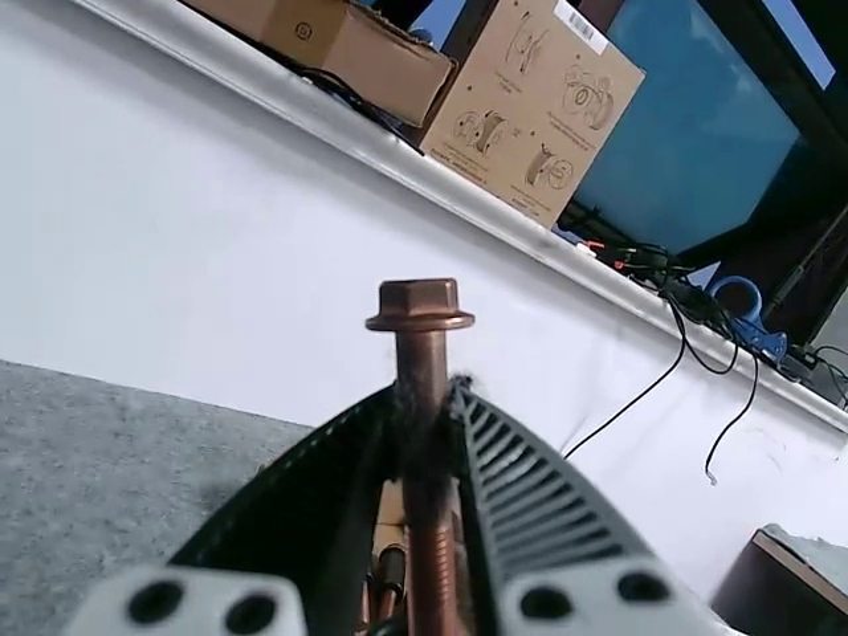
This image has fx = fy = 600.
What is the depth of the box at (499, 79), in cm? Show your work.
Actual span ≈ 17.8 cm
Edges: (445, 46), (602, 143)
Span in the image = sqrt((602 - 445)^2 + (143 - 46)^2) = 185 px
Depth = focal length * actual span / span in the image = 600 * 17.8 / 185 = 57.7 cm
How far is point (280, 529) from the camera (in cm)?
9.3
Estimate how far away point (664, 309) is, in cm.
69.0
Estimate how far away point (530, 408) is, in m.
0.693
